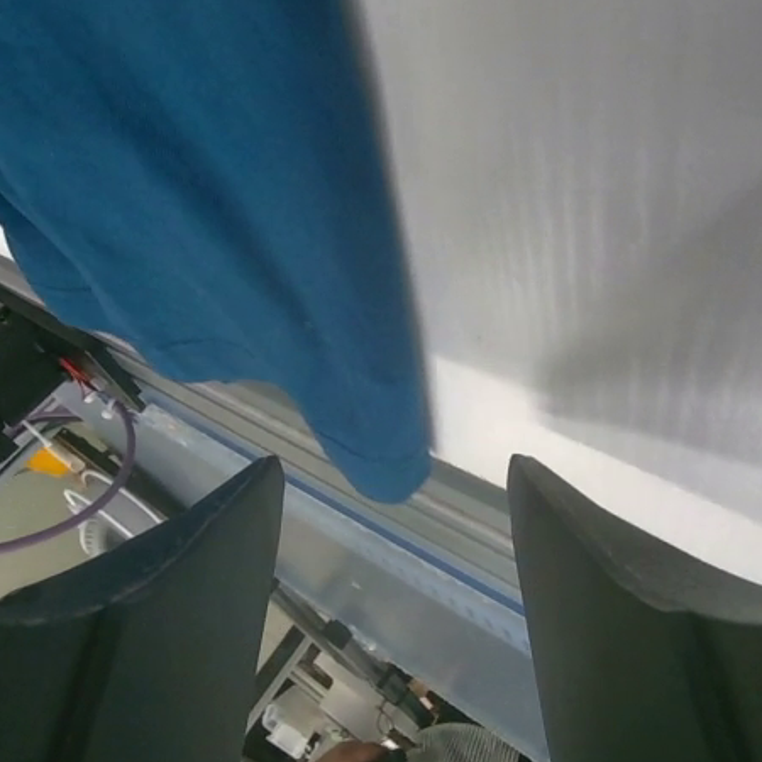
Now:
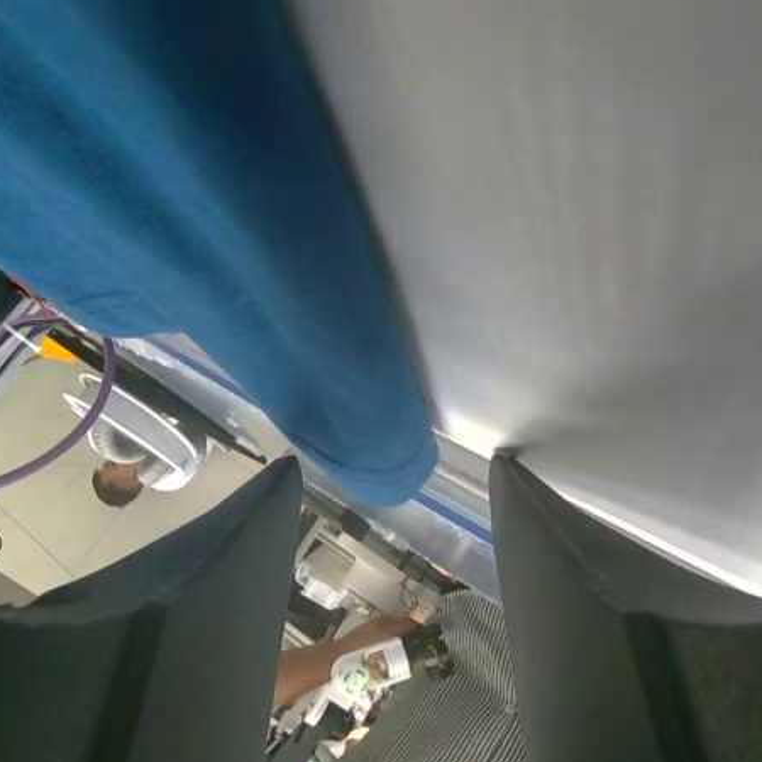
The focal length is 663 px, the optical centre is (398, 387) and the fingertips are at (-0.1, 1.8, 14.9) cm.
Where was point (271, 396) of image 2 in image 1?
[314, 405]
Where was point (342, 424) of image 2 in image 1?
[366, 414]
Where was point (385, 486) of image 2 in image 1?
[392, 476]
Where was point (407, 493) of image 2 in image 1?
[408, 488]
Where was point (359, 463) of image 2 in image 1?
[375, 452]
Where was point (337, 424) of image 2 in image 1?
[361, 415]
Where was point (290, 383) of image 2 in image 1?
[329, 389]
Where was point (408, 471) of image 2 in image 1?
[411, 465]
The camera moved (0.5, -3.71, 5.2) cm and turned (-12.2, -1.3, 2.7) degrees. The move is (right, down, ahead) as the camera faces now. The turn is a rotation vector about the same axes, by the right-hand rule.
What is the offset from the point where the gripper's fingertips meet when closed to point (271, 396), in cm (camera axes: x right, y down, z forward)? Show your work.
Same point in image 1: (314, 405)
Lens distortion: small
Corrected for the turn = (314, 405) rotated by (12.2, 1.3, -2.7) degrees = (326, 266)
Disparity in y = 266 - 396 = -130 px
Pixels from centre = 266 - 387 = -121 px
Depth = (focal length × move down - pixels from centre × move ahead) / disparity = (663 × (-3.71) - (-121) × 5.2) / (-130) = (-2459.73 - (-629.2)) / (-130) = -1830.53 / (-130) = 14.1 cm
Right of the camera = (x - centre x) × depth / focal length = (271 - 398) × 14.1 / 663 = -2.7 cm
Down from the camera = (y - centre y) × depth / focal length = (396 - 387) × 14.1 / 663 = 0.2 cm
Offset = (right, down, depth) - fingertips = (-2.7, 0.2, 14.1) - (-0.1, 1.8, 14.9) = (-2.6, -1.6, -0.8) cm
Would closing now pinch that exact spot? maybe
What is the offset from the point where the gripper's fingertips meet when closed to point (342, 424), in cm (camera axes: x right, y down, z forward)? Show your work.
Same point in image 1: (366, 414)
Lens distortion: small
Corrected for the turn = (366, 414) rotated by (12.2, 1.3, -2.7) degrees = (379, 273)
Disparity in y = 273 - 424 = -151 px
Pixels from centre = 273 - 387 = -114 px
Depth = (focal length × move down - pixels from centre × move ahead) / disparity = (663 × (-3.71) - (-114) × 5.2) / (-151) = (-2459.73 - (-592.8)) / (-151) = -1866.93 / (-151) = 12.4 cm
Right of the camera = (x - centre x) × depth / focal length = (342 - 398) × 12.4 / 663 = -1.0 cm
Down from the camera = (y - centre y) × depth / focal length = (424 - 387) × 12.4 / 663 = 0.7 cm
Offset = (right, down, depth) - fingertips = (-1.0, 0.7, 12.4) - (-0.1, 1.8, 14.9) = (-0.9, -1.1, -2.5) cm
Would closing now pinch that exact spot? no
